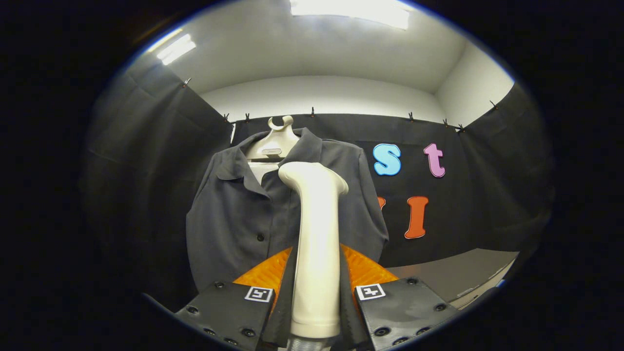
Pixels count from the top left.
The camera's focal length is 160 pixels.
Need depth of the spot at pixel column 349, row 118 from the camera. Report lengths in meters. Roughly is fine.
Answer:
1.14m.
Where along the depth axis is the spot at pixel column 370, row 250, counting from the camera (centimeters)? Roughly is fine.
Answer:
27cm.
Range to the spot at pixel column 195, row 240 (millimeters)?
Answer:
282mm.
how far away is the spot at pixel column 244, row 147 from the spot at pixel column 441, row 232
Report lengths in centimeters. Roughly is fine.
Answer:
127cm.
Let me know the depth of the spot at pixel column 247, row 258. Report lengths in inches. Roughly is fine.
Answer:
11in.
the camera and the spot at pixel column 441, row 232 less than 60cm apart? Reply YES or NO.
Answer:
NO.
